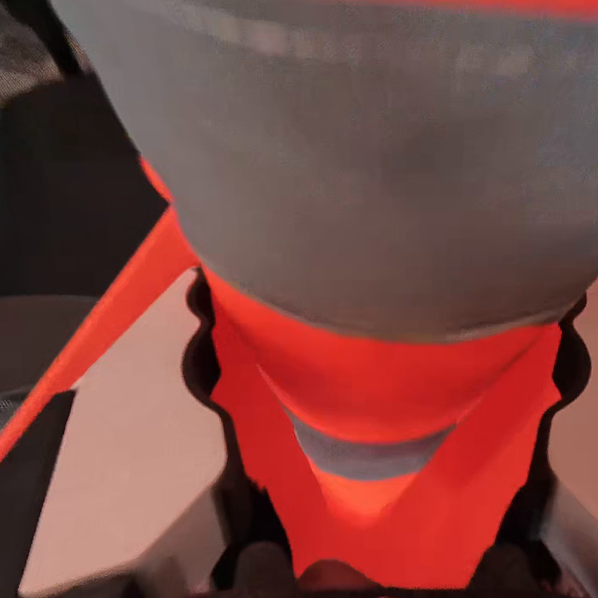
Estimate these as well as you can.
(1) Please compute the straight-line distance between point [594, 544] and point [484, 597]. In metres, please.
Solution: 0.022
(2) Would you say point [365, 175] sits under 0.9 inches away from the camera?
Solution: Nope
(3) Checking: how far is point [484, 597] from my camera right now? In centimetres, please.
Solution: 4.9
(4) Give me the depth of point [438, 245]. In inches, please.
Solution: 2.6
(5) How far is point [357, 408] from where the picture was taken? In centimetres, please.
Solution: 12.3
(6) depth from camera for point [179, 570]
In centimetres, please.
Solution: 6.8
